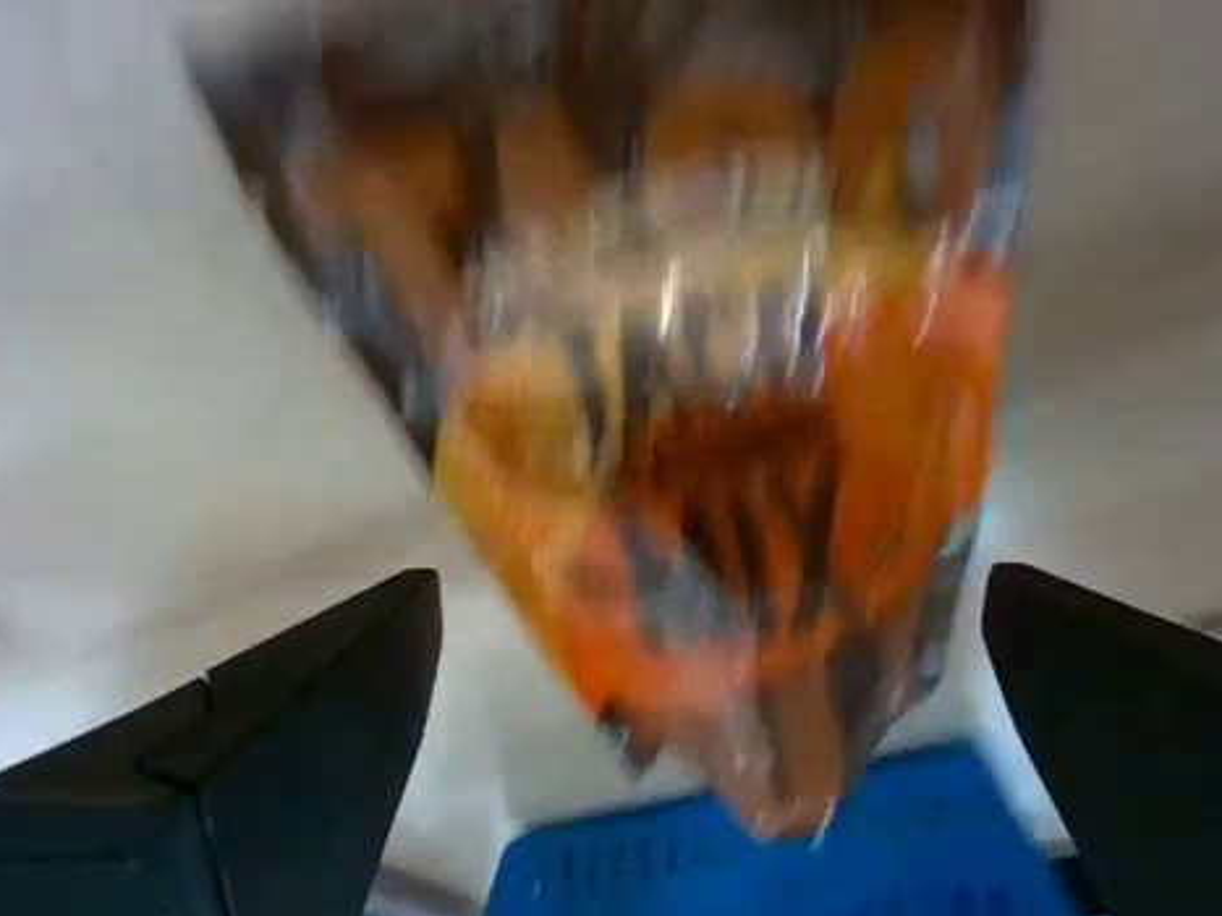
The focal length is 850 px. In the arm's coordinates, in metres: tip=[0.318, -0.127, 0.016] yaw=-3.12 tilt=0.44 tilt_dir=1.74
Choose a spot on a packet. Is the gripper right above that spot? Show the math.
Packet: at (710, 448)
Where the gripper would land: (734, 603)
Error right in the picture ≈ -0.004 m
Error up in the picture ≈ 0.020 m
Picture right, in the arm's axes = (cos(yaw), sin(yaw)) = (cos(-3.12), sin(-3.12)) = (-1.000, -0.022)
Picture up, in the arm's axes = (-sin(yaw), cos(yaw)) = (0.022, -1.000)
Move = error right × picture right + error up × picture up = -0.004 × (-1.000, -0.022) + 0.020 × (0.022, -1.000) = (0.004, -0.020) m
Goal = tip + move = (0.318, -0.127) + (0.004, -0.020) = (0.322, -0.147) m
Length of the move = √(0.004² + (-0.020)²) = 0.02040 m
Lined up (within 0.02 m)? 0.02040 ≥ 0.02, so no
